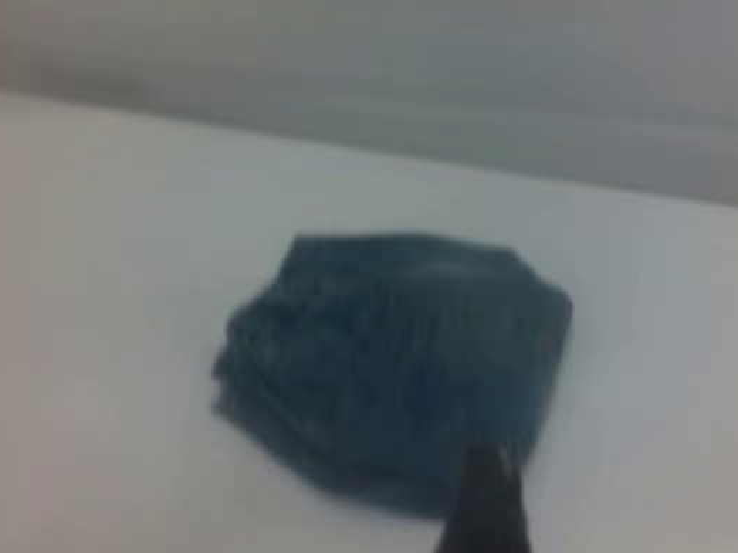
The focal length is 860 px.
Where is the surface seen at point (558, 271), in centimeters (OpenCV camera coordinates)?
(17.0, -0.4, 77.0)

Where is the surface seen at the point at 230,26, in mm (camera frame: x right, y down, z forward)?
(-155, -282, 976)

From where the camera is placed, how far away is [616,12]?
0.81 m

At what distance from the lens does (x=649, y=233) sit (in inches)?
31.04

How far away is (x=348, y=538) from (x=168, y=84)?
0.67m

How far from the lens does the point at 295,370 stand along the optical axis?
0.63m

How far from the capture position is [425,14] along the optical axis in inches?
34.66

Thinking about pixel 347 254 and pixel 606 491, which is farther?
pixel 347 254

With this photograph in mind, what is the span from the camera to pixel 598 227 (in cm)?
80.3

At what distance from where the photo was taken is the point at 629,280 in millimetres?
751

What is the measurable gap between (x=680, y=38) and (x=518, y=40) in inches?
6.04

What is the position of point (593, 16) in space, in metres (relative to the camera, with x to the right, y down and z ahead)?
(0.214, -0.248, 0.820)

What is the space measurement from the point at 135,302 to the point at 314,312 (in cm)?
22.2

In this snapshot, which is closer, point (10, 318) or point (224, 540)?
point (224, 540)

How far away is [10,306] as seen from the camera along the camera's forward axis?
32.56 inches

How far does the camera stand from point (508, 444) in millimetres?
617

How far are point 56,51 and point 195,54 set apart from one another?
8.15 inches

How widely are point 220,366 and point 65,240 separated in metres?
0.28

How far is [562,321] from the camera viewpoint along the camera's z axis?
667 millimetres

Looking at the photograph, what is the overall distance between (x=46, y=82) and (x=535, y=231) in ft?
2.32

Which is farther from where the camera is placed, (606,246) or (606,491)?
(606,246)
